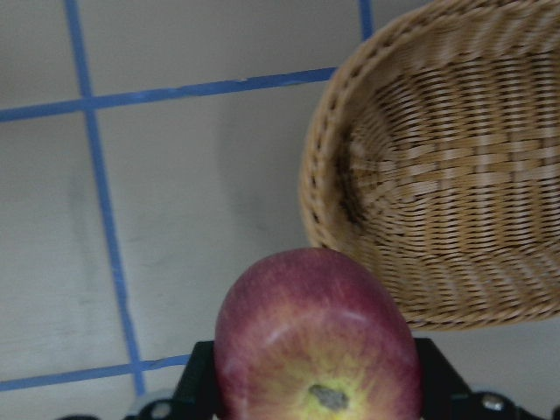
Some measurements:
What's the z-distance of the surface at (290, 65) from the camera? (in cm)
roughly 33.7 cm

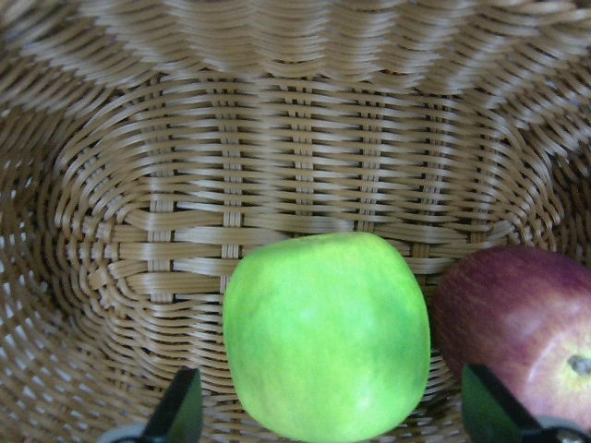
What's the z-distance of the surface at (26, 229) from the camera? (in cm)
roughly 19.5 cm

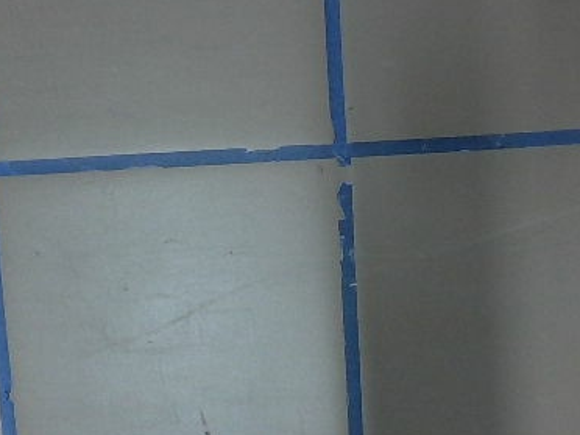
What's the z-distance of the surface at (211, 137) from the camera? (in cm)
roughly 47.7 cm

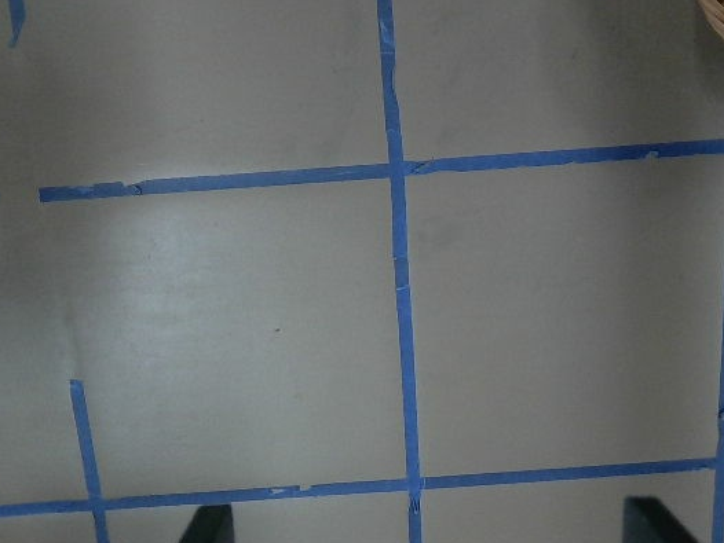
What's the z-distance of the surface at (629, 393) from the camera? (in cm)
roughly 46.8 cm

